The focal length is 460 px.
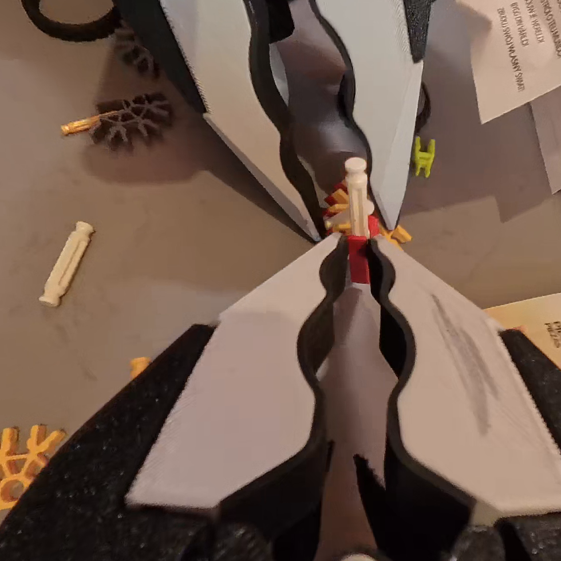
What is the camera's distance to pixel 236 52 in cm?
14.8

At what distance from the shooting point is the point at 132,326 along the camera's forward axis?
0.182 m

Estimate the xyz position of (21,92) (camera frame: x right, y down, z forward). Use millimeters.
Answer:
(-107, -80, 223)

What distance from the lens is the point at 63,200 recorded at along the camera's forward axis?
0.203m

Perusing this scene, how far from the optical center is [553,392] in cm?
7.3

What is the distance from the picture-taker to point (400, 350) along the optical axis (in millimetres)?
98

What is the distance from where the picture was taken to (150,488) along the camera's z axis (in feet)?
0.226

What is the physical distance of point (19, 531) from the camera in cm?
6.6

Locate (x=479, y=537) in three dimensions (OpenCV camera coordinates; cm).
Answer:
(2.6, 3.3, 5.5)

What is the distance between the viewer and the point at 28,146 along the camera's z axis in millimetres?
212

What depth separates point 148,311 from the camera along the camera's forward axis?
0.604ft
